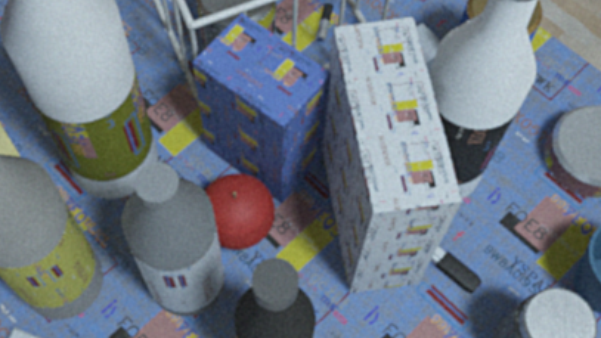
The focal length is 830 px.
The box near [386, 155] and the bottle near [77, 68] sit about 23 cm from each other.
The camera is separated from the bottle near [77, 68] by 59 cm.
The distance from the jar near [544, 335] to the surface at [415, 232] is 13 cm.
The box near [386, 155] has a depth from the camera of 60 cm.
